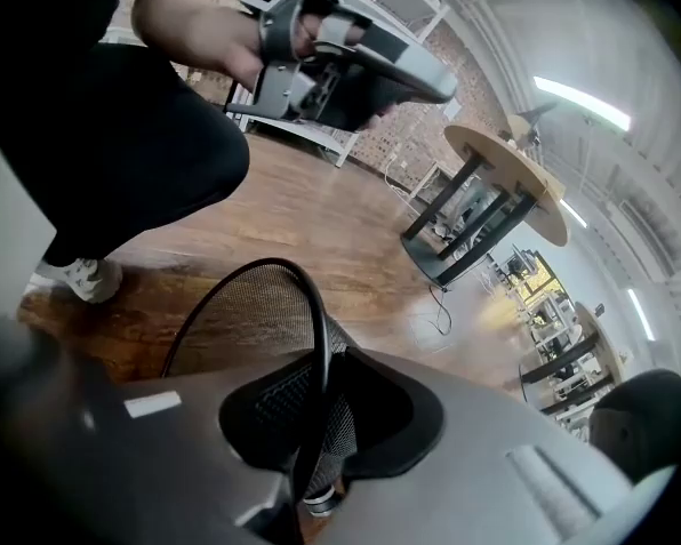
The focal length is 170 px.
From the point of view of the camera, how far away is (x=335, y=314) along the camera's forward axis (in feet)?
1.647

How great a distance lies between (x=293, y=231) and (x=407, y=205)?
5.563 ft

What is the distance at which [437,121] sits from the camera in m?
1.594

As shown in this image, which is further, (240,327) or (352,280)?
(352,280)

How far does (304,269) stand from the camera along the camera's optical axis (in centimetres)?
55.5

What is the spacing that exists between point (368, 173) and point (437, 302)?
1.832m

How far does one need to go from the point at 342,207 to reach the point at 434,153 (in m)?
2.124

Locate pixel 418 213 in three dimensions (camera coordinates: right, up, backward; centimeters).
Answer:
(96.8, 73.4, -195.8)

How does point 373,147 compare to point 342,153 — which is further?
point 373,147

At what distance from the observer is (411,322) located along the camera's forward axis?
63.7 centimetres

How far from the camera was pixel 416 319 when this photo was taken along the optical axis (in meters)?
0.662

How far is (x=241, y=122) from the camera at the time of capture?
945 millimetres

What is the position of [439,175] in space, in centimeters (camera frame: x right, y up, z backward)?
(153.3, 150.5, -224.1)

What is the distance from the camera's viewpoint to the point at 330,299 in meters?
0.529

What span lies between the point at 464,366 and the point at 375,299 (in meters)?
0.535

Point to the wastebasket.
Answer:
(242, 312)

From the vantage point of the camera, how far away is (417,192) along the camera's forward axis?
8.078ft

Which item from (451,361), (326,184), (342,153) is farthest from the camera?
(342,153)
